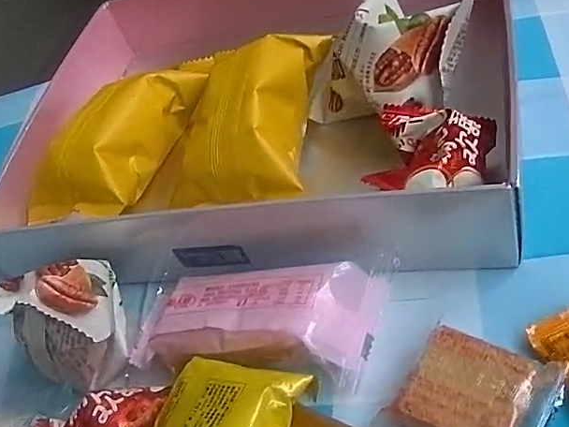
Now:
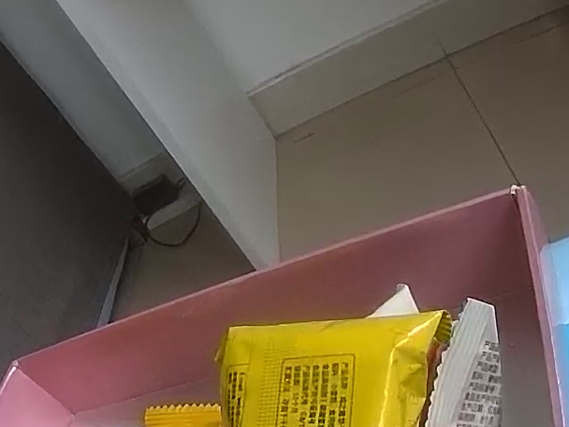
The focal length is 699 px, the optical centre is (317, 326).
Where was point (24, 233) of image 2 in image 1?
out of view
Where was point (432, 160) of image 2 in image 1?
out of view
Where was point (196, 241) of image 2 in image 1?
hidden
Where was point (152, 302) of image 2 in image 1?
hidden
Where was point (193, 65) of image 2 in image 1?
out of view
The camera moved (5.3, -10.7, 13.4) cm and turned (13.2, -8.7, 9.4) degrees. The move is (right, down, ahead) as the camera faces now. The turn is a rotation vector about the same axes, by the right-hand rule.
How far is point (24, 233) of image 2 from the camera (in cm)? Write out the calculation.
Match in image 1: out of view, so can't triangulate
Estimated depth ≈ 84.6 cm
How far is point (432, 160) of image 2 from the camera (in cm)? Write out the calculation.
Match in image 1: out of view, so can't triangulate
Estimated depth ≈ 92.8 cm
